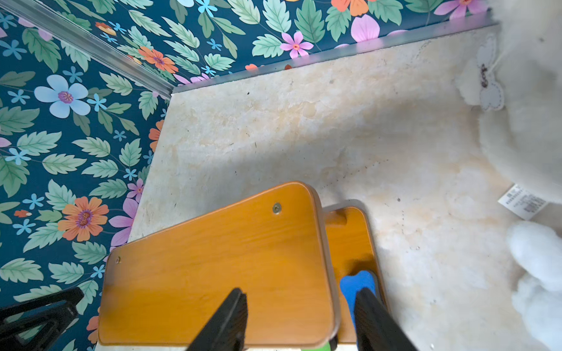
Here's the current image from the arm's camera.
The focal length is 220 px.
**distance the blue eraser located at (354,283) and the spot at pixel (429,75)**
Roughly 24.5 cm.

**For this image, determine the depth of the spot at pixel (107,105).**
That's 60.5 cm.

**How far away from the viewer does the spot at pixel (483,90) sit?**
The depth is 17.5 cm.

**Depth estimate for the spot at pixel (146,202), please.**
The depth is 57.0 cm.

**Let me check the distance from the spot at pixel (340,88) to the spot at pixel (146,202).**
Best guess: 53.0 cm.

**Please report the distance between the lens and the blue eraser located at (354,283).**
It's 22.1 cm away.

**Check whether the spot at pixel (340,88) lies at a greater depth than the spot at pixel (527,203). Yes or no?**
yes

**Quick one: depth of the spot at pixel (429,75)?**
Its depth is about 25.4 cm.

